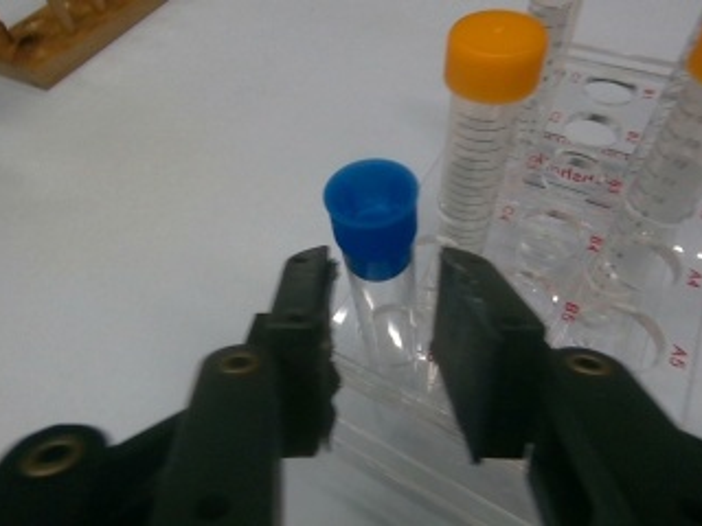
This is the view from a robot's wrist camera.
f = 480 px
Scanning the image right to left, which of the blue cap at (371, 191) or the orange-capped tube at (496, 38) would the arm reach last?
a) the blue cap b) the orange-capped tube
a

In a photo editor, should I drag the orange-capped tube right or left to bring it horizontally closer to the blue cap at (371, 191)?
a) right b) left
b

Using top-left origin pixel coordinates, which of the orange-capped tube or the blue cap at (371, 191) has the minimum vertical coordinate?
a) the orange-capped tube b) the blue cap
a

